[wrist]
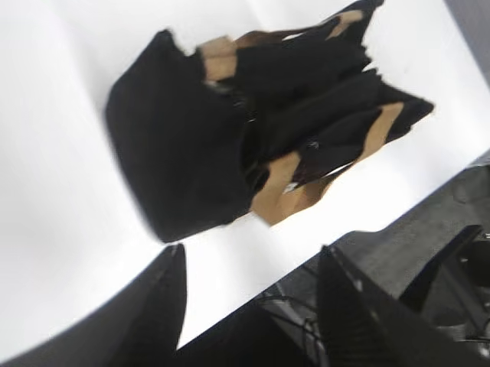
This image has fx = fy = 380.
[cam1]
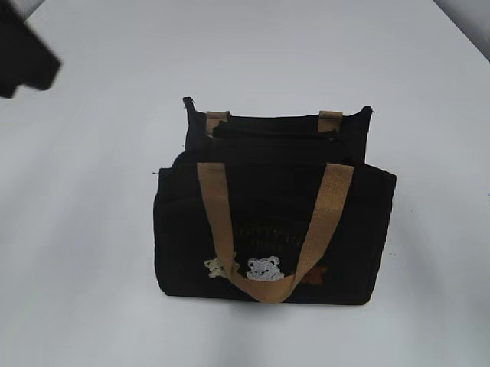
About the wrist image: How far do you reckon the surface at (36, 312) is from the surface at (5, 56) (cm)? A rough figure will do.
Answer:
~22 cm.
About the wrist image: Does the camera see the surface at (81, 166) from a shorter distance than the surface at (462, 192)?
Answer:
Yes.
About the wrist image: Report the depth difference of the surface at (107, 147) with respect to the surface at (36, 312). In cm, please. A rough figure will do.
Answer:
~5 cm.
